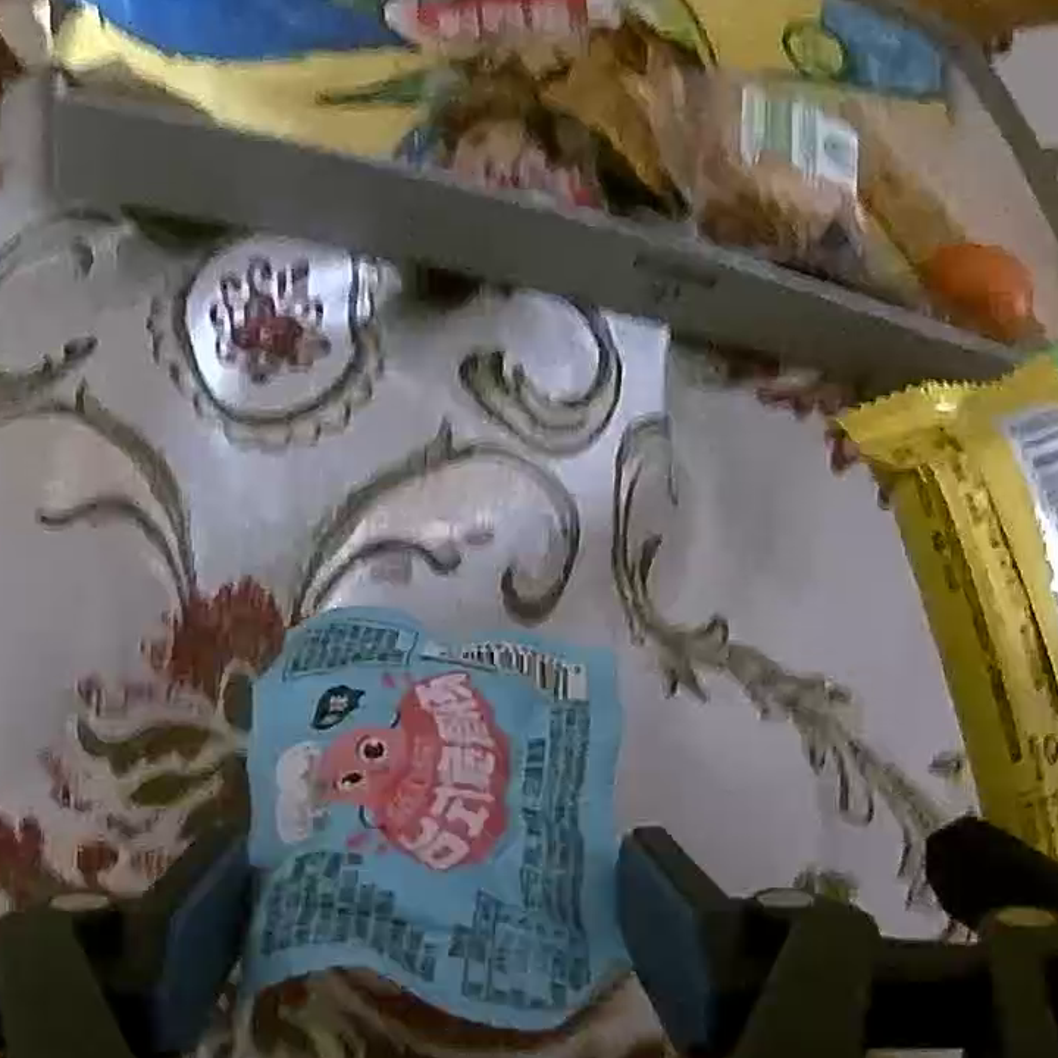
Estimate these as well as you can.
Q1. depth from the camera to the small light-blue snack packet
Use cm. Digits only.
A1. 13.7

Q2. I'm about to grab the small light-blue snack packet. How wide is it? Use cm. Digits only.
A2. 4.7

